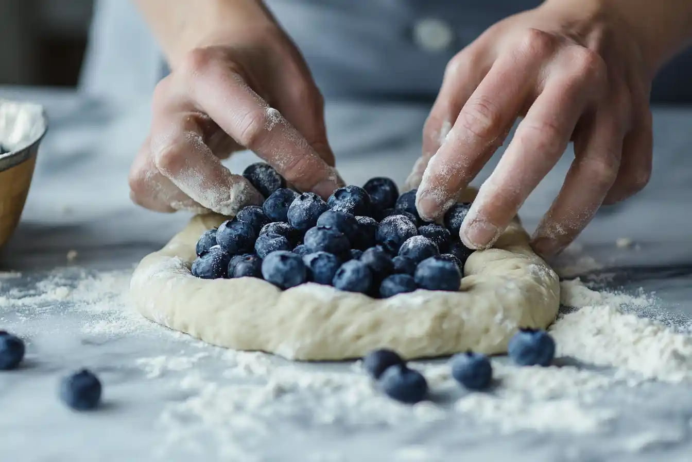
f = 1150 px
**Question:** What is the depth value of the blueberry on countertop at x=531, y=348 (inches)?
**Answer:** Estimated at 14.9 inches.

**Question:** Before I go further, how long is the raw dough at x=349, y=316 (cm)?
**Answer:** I make the raw dough at x=349, y=316 about 14.4 centimetres.

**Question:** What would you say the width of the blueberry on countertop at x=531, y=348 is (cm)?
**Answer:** I'd put it at 1.6 centimetres.

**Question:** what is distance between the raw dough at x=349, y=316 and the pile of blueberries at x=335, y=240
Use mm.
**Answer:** Close to 32 millimetres.

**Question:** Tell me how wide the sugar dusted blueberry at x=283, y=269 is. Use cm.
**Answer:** 1.6 centimetres or so.

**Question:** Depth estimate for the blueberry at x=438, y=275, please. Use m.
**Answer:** Close to 0.397 metres.

